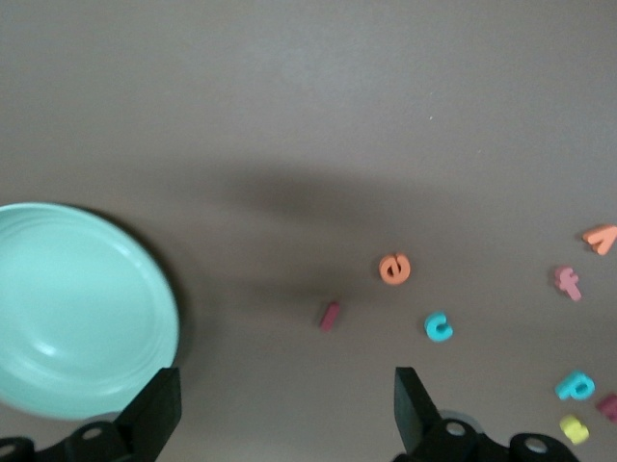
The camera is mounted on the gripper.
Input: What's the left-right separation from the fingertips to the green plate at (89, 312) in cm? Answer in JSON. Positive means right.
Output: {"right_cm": -18.6}
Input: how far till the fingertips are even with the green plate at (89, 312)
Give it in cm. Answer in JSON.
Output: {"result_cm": 16.2}
